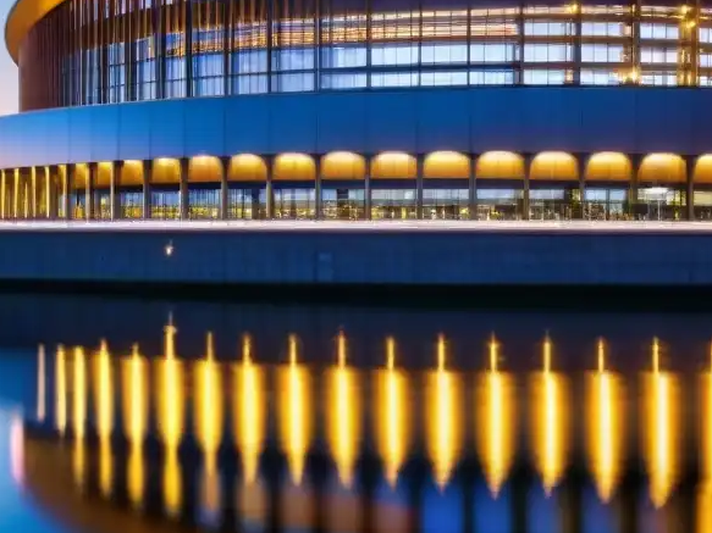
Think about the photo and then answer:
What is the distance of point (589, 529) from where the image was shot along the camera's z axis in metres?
7.67

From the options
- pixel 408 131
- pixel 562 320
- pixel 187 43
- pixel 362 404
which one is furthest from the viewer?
pixel 187 43

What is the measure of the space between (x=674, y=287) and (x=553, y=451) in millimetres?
16481

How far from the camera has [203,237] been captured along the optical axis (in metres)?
25.8

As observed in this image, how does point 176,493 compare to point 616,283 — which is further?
point 616,283

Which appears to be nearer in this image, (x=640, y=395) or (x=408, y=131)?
(x=640, y=395)

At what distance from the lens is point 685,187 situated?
44385 millimetres

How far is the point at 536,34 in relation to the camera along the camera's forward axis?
47027mm

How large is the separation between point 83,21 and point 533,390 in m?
54.2

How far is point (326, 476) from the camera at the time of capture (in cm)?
904

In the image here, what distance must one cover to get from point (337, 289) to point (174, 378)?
1202 centimetres

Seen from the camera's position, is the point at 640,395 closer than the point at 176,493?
No

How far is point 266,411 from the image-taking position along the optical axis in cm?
1177

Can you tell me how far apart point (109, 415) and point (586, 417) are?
242 inches

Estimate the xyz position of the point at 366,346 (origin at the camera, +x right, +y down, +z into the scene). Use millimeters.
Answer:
(195, 1526, 17096)

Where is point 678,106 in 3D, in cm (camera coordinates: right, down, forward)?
(1423, -711, 4039)

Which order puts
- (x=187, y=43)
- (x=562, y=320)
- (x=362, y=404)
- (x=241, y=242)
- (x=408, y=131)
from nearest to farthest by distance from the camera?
1. (x=362, y=404)
2. (x=562, y=320)
3. (x=241, y=242)
4. (x=408, y=131)
5. (x=187, y=43)

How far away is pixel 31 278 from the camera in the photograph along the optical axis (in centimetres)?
2776

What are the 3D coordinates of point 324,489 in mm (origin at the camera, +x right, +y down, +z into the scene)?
(-311, 2128, 8608)

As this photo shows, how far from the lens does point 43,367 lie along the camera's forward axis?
1501 centimetres

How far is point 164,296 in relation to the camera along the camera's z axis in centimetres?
2618

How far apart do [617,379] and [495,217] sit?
2987cm

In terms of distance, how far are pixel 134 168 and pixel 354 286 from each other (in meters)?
26.9
